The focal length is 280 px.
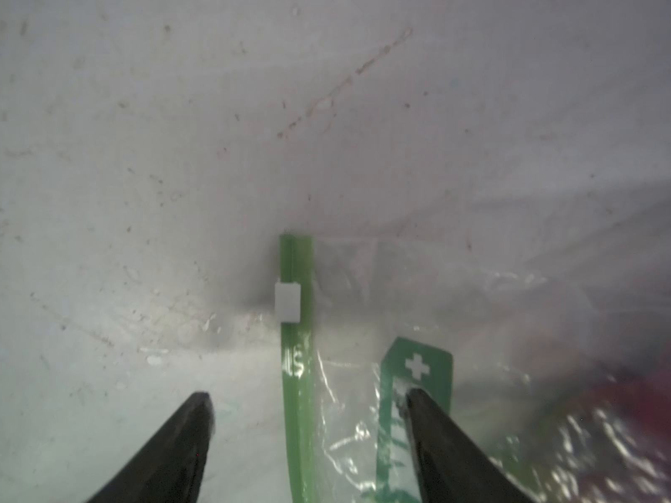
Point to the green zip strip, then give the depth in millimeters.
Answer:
(297,418), 131 millimeters

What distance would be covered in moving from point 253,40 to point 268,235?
0.059m

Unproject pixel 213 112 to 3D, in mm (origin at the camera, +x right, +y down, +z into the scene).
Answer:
(-41, -43, 88)

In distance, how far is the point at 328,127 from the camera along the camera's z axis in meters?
0.098

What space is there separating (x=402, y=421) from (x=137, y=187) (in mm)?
130

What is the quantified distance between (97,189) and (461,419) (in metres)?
0.184

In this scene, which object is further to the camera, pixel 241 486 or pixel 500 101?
pixel 241 486

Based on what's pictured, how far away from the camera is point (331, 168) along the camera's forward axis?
0.102 metres

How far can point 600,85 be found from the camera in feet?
0.372

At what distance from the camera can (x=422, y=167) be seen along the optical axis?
109 millimetres

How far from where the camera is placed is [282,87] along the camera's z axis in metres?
0.091

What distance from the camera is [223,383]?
0.391 feet

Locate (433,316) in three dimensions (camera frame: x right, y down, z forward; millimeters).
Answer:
(42, 26, 130)

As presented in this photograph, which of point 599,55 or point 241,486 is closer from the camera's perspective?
point 599,55

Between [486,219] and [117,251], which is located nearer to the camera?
[117,251]

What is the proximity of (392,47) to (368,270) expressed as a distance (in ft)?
0.242

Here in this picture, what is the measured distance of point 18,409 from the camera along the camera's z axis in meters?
0.102

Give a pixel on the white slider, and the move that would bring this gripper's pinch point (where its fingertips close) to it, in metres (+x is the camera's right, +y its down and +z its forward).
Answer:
(288, 302), offset (-0.009, -0.030, 0.017)

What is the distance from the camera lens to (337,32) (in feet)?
0.295
